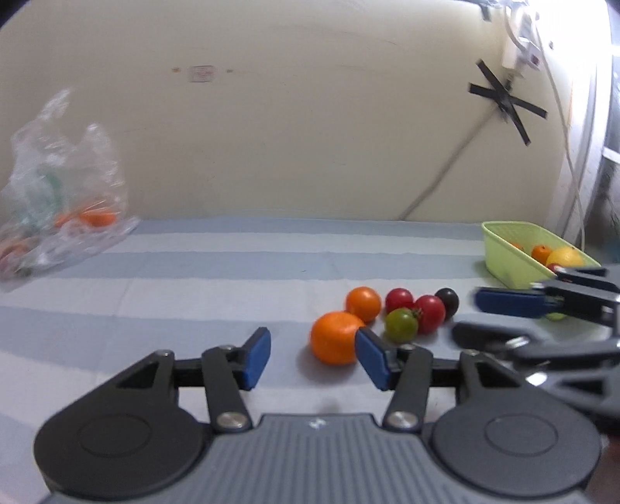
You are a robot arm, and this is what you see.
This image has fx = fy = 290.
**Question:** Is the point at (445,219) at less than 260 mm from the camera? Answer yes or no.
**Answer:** no

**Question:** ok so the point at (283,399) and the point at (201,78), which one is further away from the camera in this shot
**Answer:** It's the point at (201,78).

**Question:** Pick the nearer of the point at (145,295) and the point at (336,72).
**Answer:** The point at (145,295), it seems.

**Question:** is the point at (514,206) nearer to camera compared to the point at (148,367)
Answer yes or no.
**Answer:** no

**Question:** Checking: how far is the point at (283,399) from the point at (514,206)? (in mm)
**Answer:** ~596 mm

